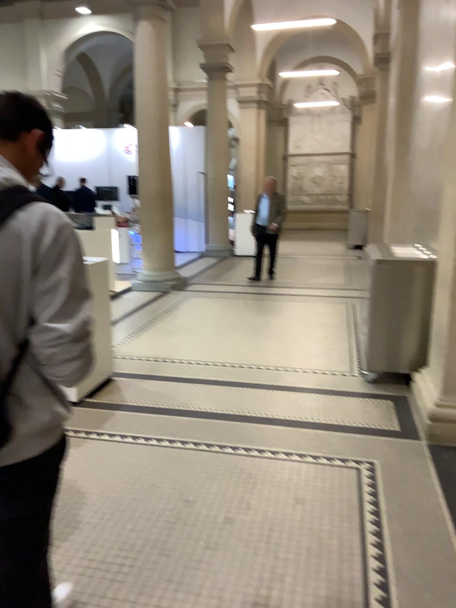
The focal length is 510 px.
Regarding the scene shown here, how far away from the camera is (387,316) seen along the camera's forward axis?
12.7ft

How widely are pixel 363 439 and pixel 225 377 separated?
141 centimetres

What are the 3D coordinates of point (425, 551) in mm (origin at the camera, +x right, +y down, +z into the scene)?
(845, 1072, 2182)

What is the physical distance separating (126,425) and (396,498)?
5.70 feet

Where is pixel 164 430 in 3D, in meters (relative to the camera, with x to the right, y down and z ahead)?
(-0.42, 0.83, 3.30)

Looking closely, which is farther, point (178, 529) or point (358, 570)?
point (178, 529)

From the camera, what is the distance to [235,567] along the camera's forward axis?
6.84 feet

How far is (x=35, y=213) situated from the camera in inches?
40.4

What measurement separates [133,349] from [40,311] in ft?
13.1

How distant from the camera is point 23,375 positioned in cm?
110

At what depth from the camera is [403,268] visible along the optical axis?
12.4 feet

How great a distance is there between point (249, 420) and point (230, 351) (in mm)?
1471

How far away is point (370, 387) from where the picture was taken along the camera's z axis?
4031 millimetres

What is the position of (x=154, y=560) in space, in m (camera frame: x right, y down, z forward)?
(-0.31, 1.08, 2.13)

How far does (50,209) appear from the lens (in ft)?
3.42

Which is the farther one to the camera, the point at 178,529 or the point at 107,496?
the point at 107,496

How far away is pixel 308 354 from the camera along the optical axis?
480 cm

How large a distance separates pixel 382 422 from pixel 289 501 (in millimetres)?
1151

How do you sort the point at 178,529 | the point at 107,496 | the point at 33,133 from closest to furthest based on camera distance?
the point at 33,133, the point at 178,529, the point at 107,496

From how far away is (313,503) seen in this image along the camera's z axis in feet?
8.22

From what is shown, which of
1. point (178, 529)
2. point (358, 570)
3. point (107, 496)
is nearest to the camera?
point (358, 570)

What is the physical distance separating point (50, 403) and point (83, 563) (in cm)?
131
